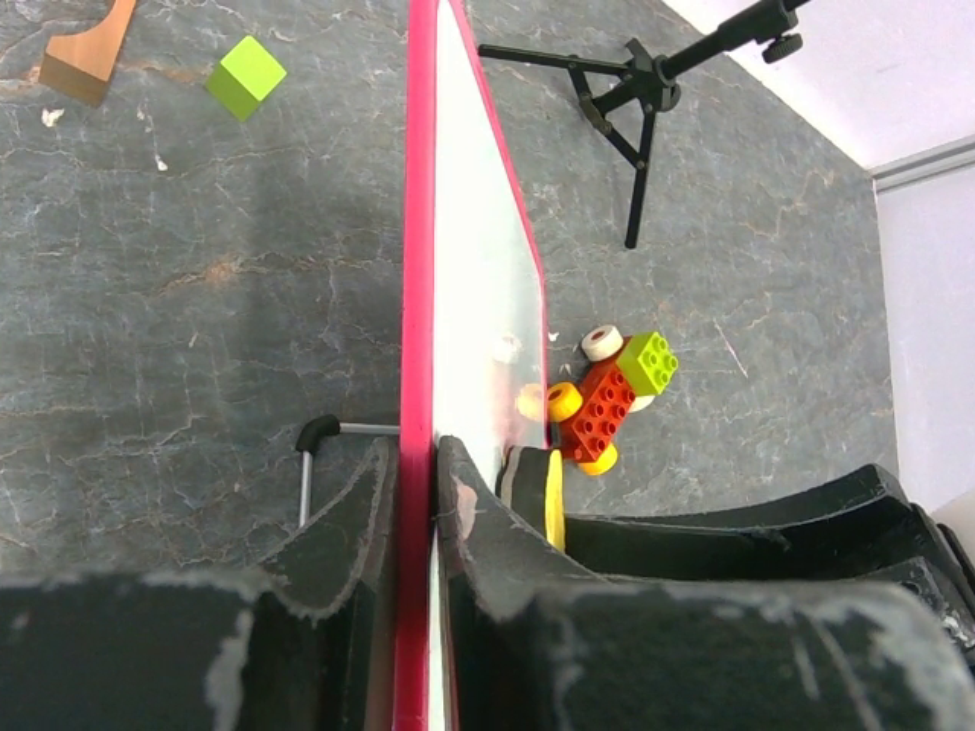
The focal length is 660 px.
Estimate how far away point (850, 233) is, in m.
0.79
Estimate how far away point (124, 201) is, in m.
0.30
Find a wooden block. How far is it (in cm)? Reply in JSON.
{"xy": [86, 60], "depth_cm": 27.4}
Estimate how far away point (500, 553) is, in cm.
8.2
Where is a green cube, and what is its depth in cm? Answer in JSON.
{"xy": [246, 76], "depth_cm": 31.6}
